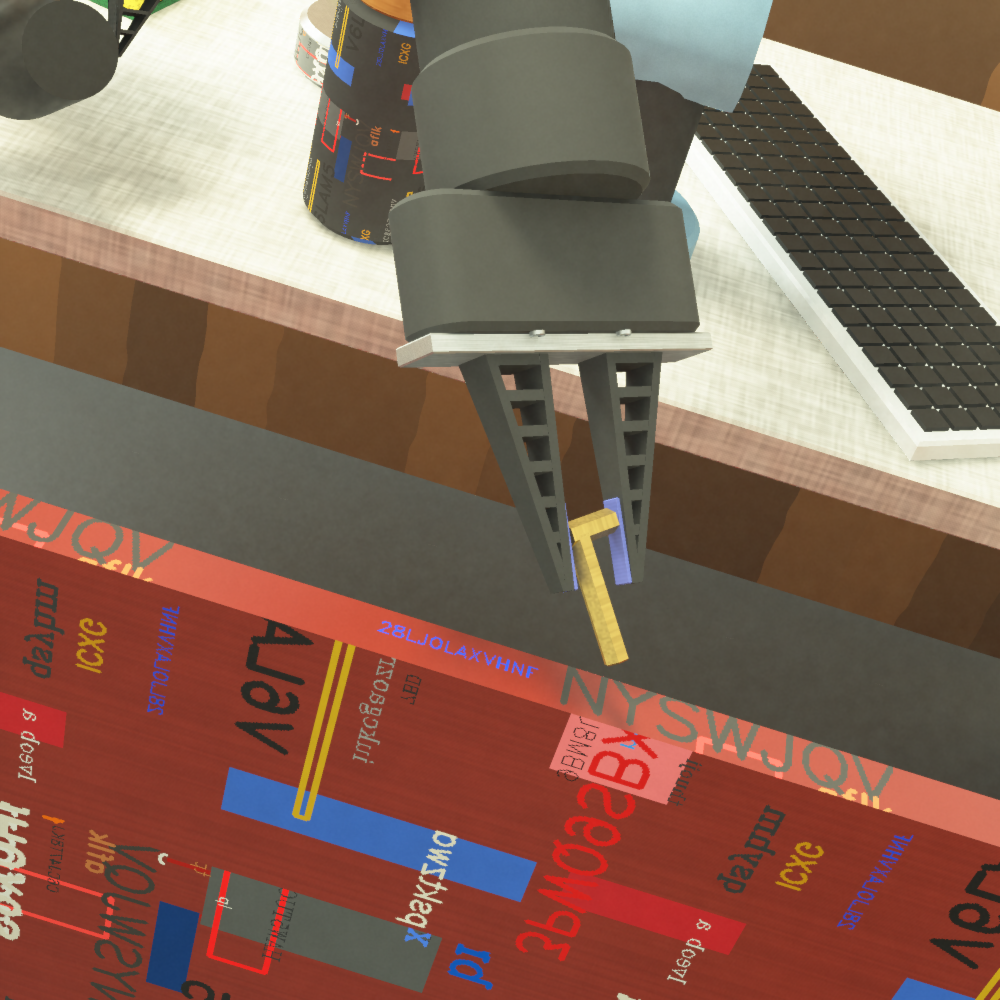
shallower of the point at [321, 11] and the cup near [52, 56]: the cup near [52, 56]
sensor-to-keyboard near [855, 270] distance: 0.999 m
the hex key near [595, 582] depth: 0.494 m
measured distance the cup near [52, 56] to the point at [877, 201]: 0.554 m
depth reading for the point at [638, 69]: 0.861 m
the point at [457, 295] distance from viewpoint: 0.469 m
